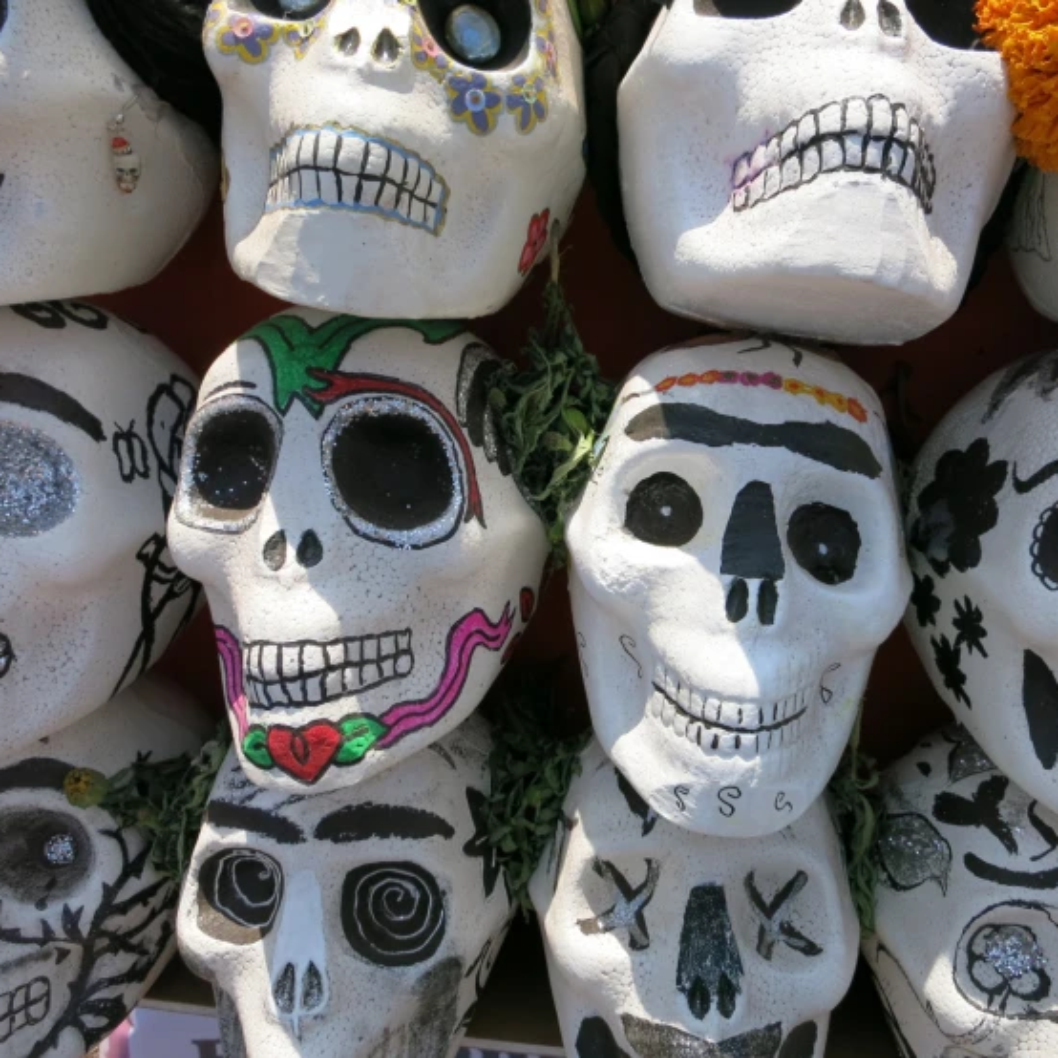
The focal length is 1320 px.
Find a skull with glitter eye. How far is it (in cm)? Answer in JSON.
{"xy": [354, 539], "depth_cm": 45.0}
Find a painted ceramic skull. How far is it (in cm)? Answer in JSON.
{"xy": [736, 577], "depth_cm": 43.3}
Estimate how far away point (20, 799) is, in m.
0.517
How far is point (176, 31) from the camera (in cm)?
46.7
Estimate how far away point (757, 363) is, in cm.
46.0
